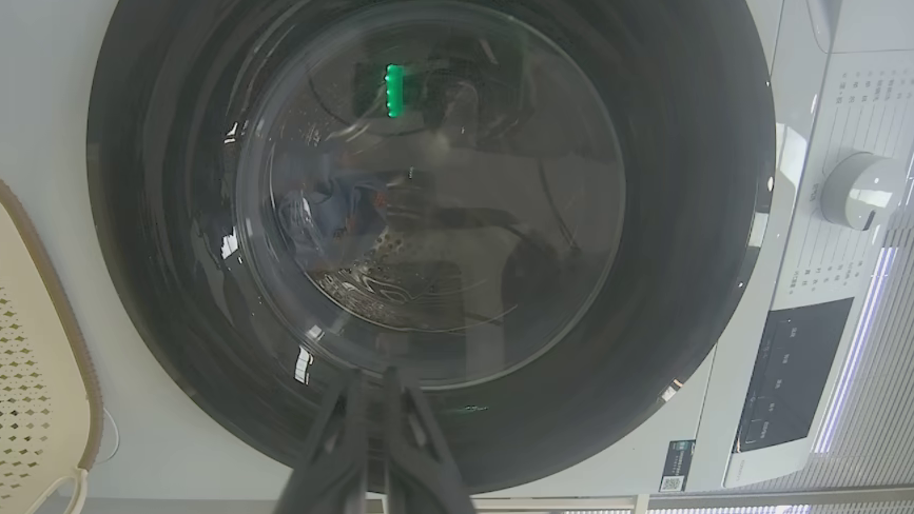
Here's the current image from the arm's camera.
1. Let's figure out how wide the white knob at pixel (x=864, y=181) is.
around 2.3 inches
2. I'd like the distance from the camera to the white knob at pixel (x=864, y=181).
around 15.9 inches
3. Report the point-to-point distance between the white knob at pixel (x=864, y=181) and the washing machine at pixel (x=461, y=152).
around 13.1 inches
